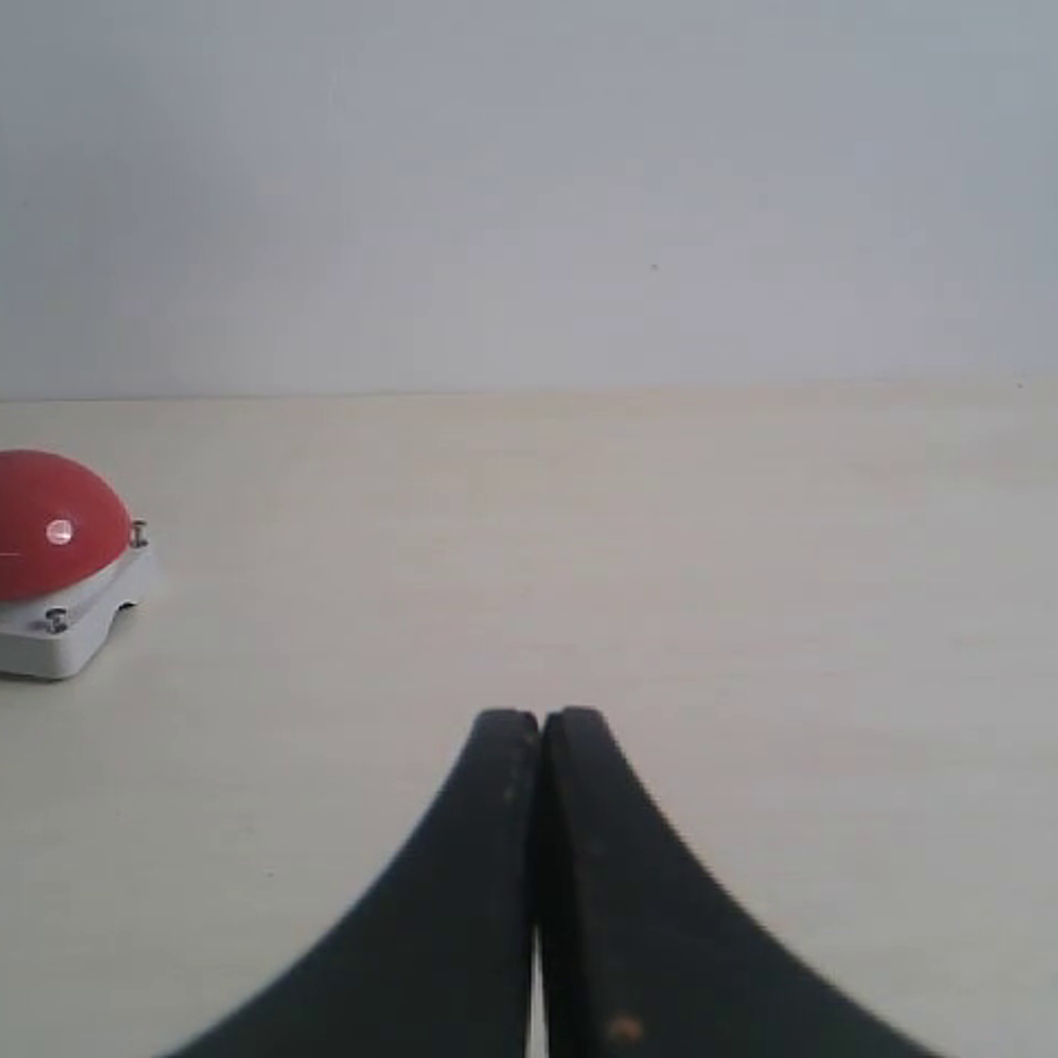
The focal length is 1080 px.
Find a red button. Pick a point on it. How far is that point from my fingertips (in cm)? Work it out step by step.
Where the fingertips would meet: at (547, 790), depth ≈ 12.0 cm
Red button: at (12, 532), depth ≈ 44.0 cm
Forward = object depth - fingertip depth = 44.0 - 12.0 = 32.0 cm
Right of the fingertips ≈ -21.1 cm
Down from the fingertips ≈ -1.5 cm
Straight-line distance = √(forward² + right² + down²) = √(32.0² + (-21.1)² + (-1.5)²) = 38.4 cm
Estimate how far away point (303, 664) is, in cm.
45.3
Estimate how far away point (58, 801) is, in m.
0.387
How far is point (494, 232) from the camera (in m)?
0.632
